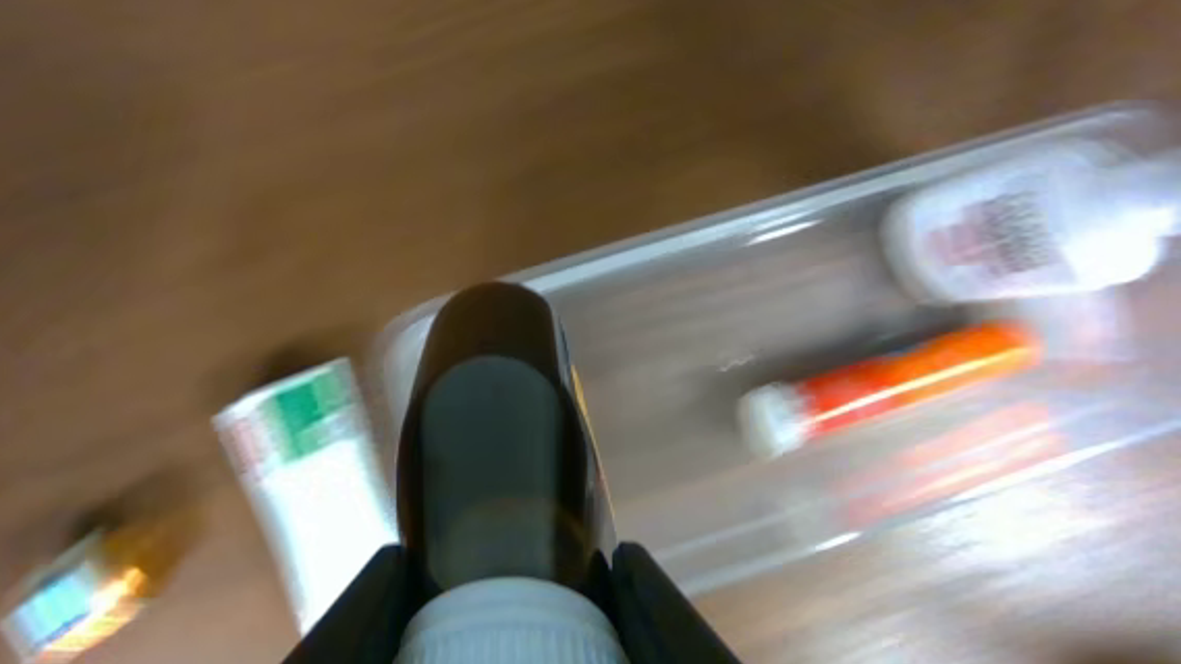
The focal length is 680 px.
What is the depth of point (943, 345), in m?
0.34
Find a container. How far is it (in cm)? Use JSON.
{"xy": [754, 297], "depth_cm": 35.6}
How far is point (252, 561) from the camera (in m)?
0.34
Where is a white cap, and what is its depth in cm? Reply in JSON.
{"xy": [509, 642], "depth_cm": 6.9}
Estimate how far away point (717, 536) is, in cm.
35.4
